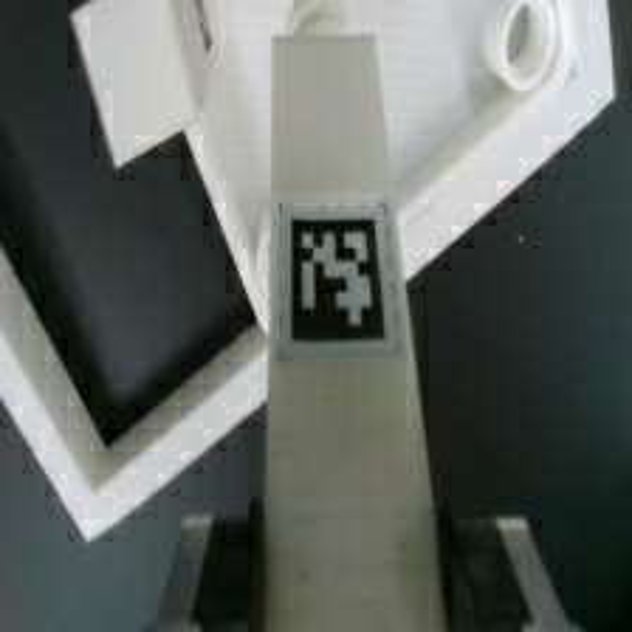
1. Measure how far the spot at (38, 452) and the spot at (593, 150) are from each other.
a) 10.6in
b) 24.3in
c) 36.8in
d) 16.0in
d
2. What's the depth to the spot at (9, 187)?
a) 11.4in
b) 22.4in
a
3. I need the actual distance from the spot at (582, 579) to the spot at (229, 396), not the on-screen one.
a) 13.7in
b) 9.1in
a
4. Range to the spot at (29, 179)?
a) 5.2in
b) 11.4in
b
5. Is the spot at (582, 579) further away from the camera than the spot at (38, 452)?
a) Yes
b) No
a
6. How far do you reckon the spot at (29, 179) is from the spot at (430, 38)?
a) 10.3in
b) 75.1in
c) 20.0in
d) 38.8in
a
